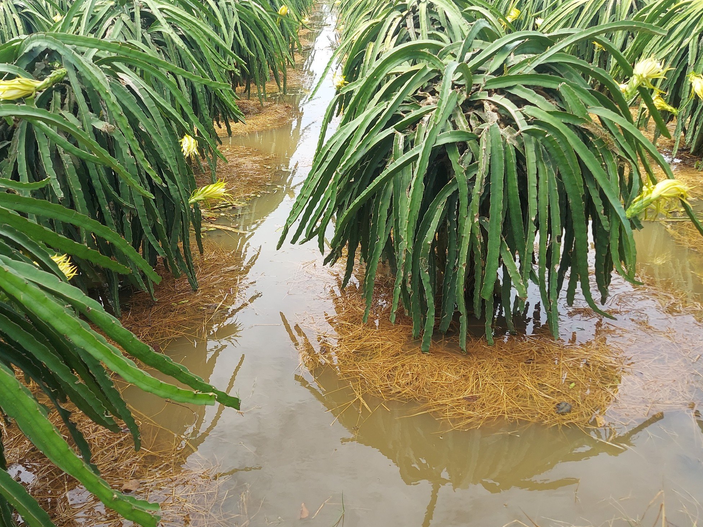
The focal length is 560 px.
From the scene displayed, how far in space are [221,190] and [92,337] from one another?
1.48 meters

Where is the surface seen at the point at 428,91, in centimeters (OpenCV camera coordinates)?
(31, -70, 233)

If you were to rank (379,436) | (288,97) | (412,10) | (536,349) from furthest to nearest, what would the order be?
(288,97), (412,10), (536,349), (379,436)

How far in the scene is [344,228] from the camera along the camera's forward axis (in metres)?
2.20

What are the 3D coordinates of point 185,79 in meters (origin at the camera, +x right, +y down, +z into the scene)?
(-0.89, -0.99, 2.96)

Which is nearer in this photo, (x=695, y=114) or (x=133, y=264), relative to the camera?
(x=133, y=264)

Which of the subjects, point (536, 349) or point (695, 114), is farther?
point (695, 114)

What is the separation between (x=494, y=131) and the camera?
1.95m

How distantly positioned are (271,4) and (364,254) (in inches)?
235

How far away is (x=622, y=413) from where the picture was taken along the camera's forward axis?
6.25ft

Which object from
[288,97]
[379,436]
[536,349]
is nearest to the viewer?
[379,436]

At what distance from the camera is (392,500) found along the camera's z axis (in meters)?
1.60

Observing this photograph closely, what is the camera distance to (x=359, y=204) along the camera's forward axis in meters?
2.09

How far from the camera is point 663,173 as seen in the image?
3935 millimetres

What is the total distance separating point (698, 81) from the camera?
2.61m

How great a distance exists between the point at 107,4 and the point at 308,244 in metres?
1.60

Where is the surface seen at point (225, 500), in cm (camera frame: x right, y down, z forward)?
(-36, 68, 154)

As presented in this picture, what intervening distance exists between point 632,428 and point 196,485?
138cm

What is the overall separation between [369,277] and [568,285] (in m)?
0.96

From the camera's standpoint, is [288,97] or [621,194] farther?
[288,97]

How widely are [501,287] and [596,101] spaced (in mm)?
776

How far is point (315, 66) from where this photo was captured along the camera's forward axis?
26.3 ft

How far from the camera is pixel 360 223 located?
91.0 inches
